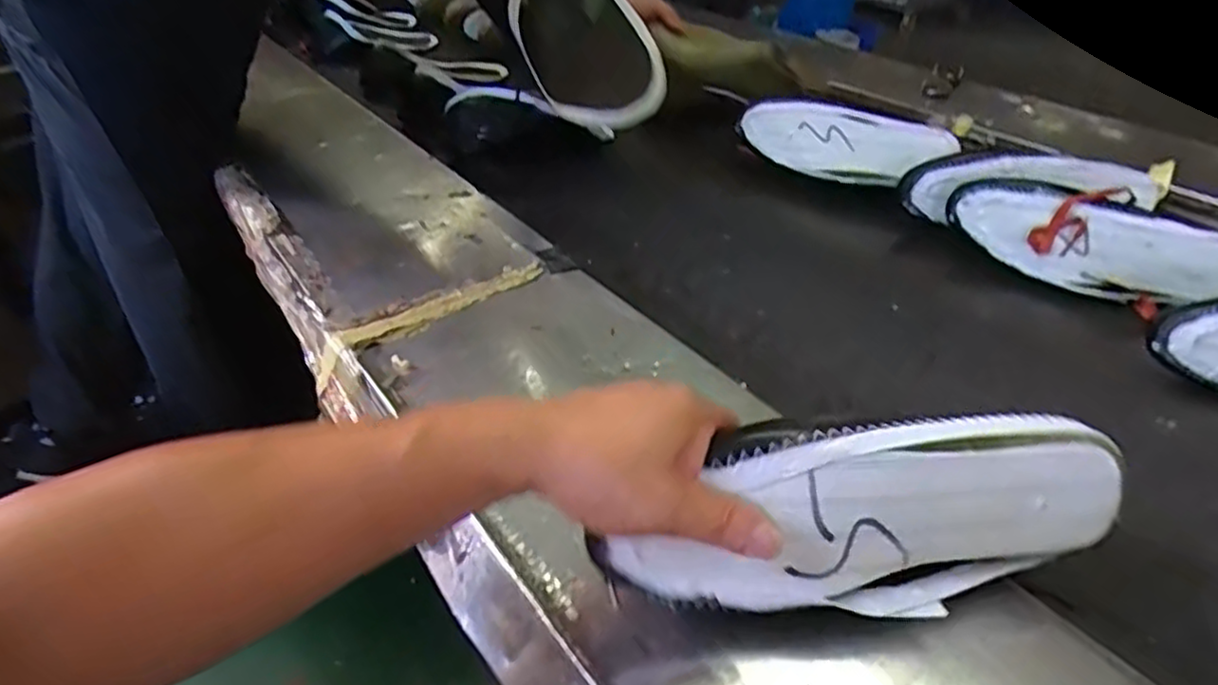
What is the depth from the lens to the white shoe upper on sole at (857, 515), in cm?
37.6
